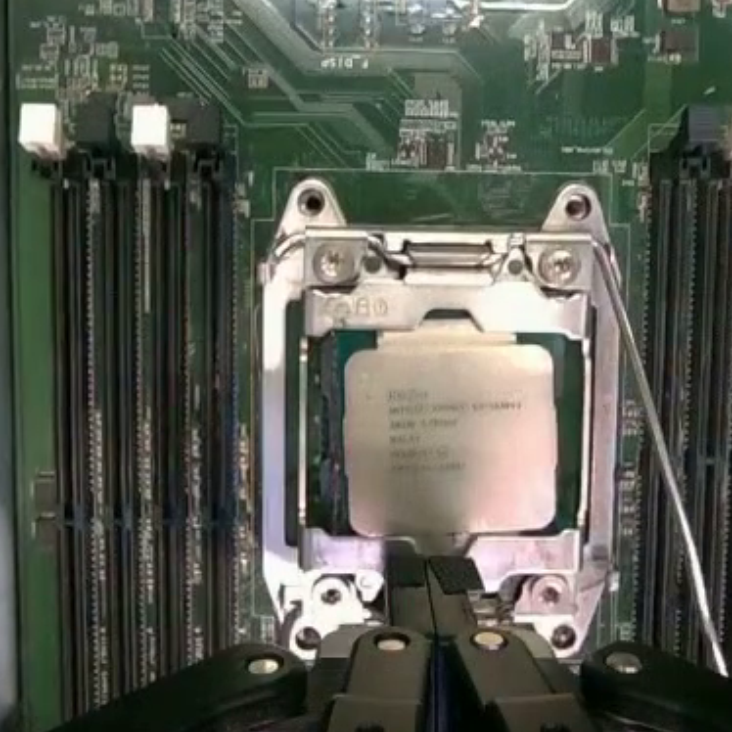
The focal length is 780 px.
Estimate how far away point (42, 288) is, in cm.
16.1
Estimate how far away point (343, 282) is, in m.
0.159
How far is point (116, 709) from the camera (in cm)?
8.6
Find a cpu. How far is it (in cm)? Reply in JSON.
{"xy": [453, 439], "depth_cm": 16.0}
